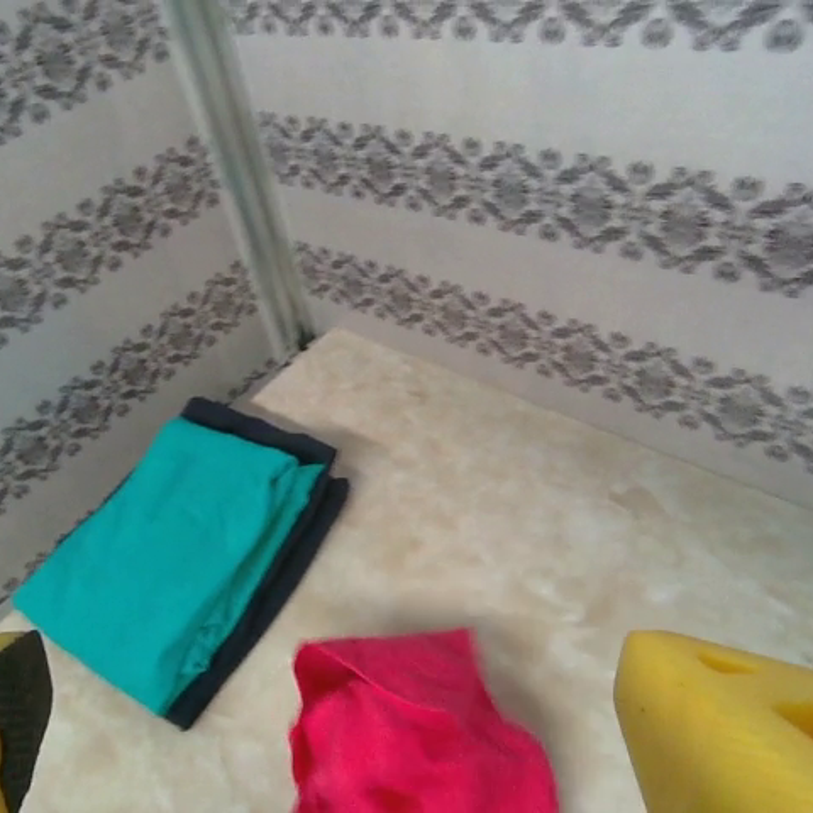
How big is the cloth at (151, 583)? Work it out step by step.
Actual size ~ 20.4 cm
Edge pixels: (83, 661), (271, 449)
Apparent size = sqrt((271 - 83)**2 + (661 - 449)**2) = 283 px
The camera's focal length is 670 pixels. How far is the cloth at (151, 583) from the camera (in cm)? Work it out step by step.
Distance from the camera = focal length * actual size / apparent size = 670 * 20.4 / 283 = 48.3 cm
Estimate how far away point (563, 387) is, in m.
0.564
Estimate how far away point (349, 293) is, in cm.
68.2
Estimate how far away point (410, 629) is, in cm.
47.5
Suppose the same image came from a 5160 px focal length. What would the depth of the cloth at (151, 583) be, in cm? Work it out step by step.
Distance from the camera = focal length * actual size / apparent size = 5160 * 20.4 / 283 = 372.0 cm
